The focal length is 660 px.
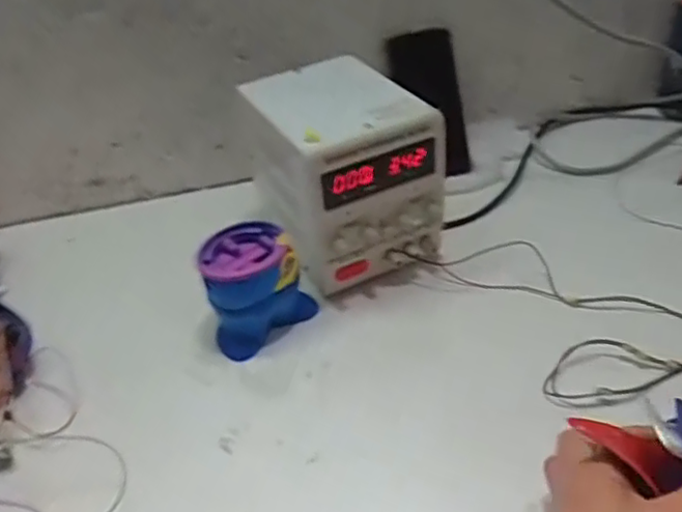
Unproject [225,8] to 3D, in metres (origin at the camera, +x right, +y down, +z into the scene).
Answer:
(-0.114, -0.243, 0.648)

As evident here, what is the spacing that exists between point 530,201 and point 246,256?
322mm

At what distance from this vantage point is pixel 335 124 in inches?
21.86

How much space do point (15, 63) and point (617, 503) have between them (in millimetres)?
642

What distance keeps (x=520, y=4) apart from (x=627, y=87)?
0.656ft

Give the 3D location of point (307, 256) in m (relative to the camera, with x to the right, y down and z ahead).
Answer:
(-0.032, 0.000, 0.623)

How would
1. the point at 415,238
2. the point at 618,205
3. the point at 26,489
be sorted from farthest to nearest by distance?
the point at 618,205, the point at 415,238, the point at 26,489

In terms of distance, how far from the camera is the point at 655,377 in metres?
0.50

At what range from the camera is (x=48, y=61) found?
64.9cm

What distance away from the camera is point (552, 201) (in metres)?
0.70

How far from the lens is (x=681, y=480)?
34.2cm

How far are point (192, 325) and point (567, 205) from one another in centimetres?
40.3

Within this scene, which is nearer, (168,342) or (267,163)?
(168,342)

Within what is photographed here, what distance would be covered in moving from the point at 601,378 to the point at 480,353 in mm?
98

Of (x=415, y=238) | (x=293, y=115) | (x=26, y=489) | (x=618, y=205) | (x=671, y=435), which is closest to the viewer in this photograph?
(x=671, y=435)

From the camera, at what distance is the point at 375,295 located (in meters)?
0.61

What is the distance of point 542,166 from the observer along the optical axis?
745 mm

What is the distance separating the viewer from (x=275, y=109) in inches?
22.43

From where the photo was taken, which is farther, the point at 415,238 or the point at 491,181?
the point at 491,181

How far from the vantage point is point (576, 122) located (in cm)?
81.6

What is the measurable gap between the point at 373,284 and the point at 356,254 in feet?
0.15

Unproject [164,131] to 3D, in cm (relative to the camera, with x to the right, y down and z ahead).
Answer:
(-19.7, -13.9, 73.4)

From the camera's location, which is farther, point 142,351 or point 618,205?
point 618,205
